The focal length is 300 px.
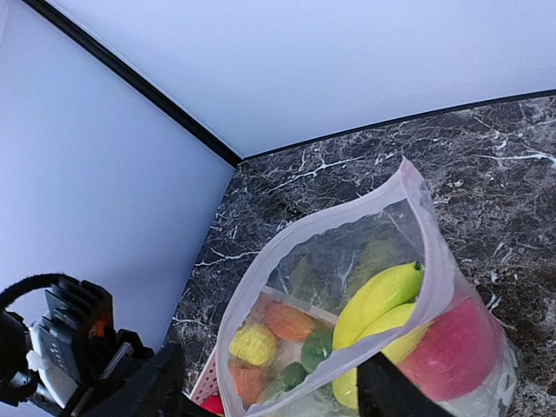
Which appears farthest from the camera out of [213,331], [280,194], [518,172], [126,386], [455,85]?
[280,194]

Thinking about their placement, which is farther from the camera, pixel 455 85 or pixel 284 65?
pixel 284 65

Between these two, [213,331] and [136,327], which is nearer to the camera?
[213,331]

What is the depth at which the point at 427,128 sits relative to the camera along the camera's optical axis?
50.3cm

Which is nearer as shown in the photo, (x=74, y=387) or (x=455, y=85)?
(x=74, y=387)

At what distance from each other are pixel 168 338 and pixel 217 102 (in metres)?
0.641

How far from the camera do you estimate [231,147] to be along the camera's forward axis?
93.2cm

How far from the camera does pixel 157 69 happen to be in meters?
0.705

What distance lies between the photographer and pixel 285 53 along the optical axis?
553 mm

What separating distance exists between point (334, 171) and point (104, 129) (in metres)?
0.598

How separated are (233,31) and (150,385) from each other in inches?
24.88

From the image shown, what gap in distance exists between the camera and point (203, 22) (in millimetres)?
536

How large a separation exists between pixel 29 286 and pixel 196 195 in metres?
0.801

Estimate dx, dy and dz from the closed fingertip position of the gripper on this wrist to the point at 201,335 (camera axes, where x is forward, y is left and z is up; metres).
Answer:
(0.532, 0.155, -0.236)

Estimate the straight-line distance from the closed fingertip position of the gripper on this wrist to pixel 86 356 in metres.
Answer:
0.090

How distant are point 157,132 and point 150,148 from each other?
0.185 ft

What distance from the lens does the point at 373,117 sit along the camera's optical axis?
0.620 metres

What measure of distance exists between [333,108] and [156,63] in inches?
18.67

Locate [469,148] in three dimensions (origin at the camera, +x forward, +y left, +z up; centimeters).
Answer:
(41.9, -33.8, 10.2)

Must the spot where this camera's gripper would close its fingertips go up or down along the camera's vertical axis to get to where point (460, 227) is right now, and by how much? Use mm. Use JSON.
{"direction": "up", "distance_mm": 26}

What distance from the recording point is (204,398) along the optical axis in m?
0.439

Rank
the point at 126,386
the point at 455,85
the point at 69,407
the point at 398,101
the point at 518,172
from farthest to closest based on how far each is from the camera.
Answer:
the point at 398,101 → the point at 455,85 → the point at 518,172 → the point at 69,407 → the point at 126,386

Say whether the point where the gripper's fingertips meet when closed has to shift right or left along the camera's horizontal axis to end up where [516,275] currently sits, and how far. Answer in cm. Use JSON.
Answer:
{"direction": "right", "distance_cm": 31.4}

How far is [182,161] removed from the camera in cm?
86.1

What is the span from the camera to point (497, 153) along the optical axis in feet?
1.238

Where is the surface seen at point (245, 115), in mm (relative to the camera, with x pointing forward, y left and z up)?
(773, 66, 253)

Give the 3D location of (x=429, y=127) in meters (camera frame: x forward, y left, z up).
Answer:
(0.501, -0.306, 0.157)
